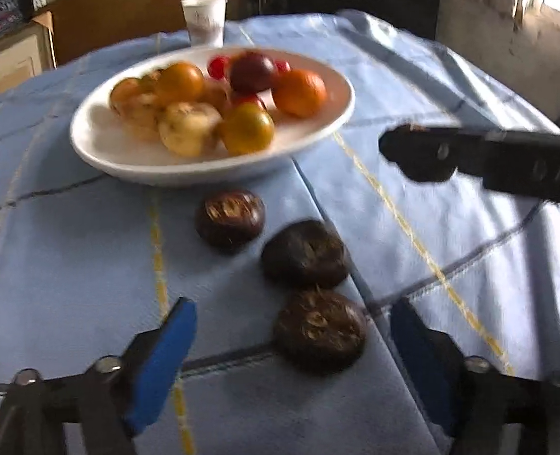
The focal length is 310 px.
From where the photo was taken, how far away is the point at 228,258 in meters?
0.177

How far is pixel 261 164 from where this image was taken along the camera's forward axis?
186mm

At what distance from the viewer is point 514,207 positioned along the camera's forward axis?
211 millimetres

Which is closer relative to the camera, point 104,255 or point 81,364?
point 81,364

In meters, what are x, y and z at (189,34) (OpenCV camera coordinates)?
(-0.148, -0.310, 0.415)

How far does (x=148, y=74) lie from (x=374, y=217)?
22.1cm

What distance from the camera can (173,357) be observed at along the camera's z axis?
8.8cm

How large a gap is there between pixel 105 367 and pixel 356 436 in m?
0.106

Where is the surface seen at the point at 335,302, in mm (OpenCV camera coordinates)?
(25, 34, 138)

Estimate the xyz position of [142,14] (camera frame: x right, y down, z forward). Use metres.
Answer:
(-0.556, -0.840, 0.936)

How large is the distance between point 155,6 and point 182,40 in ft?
2.570

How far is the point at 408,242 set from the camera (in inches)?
7.40

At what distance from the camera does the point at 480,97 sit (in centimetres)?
33.7

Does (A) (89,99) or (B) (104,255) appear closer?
(B) (104,255)

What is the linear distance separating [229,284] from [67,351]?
10.4 cm

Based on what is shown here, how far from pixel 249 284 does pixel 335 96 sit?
0.188m

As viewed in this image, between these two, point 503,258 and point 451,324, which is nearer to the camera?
point 451,324

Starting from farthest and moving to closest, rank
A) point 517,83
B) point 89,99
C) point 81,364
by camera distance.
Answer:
1. point 517,83
2. point 89,99
3. point 81,364

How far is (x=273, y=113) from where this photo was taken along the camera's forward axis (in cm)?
27.0

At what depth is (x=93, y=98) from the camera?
0.251 metres

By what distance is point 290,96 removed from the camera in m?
0.240

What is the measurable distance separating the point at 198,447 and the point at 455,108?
398 mm

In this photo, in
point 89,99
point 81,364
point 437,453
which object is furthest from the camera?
point 89,99
